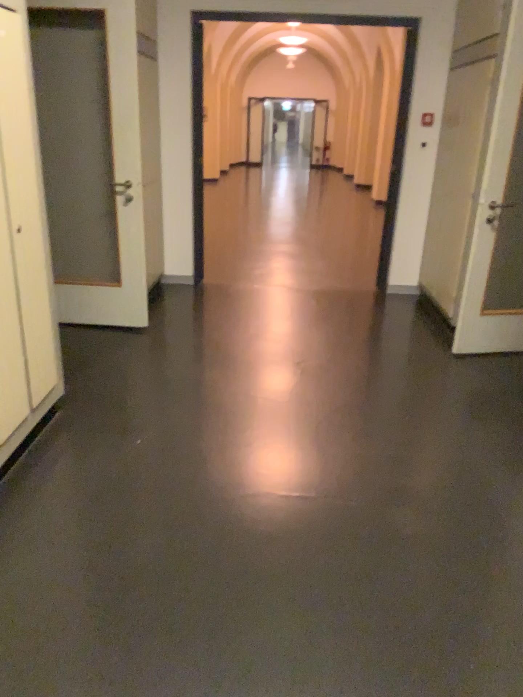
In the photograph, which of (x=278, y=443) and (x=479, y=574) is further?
(x=278, y=443)

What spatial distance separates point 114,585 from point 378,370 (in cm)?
220

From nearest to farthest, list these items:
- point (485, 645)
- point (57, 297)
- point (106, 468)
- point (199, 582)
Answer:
point (485, 645) → point (199, 582) → point (106, 468) → point (57, 297)

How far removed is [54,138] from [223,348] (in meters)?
1.79

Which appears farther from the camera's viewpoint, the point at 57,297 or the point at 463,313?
the point at 57,297

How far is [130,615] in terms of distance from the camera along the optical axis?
1726 mm

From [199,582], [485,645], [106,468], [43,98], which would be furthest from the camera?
[43,98]

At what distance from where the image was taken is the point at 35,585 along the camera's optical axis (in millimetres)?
1836

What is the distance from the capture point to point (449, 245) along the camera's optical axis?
4234 millimetres

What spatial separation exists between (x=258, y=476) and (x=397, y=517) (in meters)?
0.60

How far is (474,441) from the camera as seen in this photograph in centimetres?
280

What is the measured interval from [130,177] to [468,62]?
2.48 metres

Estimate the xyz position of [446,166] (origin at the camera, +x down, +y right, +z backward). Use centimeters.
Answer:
(-135, 144, -441)

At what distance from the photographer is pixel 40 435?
8.79 feet

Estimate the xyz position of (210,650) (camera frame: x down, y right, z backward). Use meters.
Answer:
(0.88, -0.14, -1.63)

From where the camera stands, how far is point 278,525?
2.15m

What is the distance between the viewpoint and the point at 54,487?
2.32 m

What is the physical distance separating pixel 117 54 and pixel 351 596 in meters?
3.27

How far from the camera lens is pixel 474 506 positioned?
2.32 metres

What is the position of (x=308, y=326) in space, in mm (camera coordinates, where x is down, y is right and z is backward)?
(-106, 354, -4258)

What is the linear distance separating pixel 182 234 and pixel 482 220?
2501mm

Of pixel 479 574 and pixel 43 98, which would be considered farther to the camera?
pixel 43 98

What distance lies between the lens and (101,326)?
160 inches
